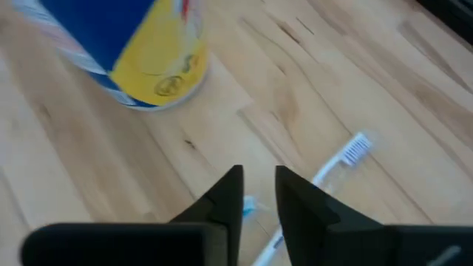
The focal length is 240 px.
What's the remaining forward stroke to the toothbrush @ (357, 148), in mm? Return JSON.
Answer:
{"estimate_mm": 96}
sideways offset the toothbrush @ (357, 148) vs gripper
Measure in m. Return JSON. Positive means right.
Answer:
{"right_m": 0.095}
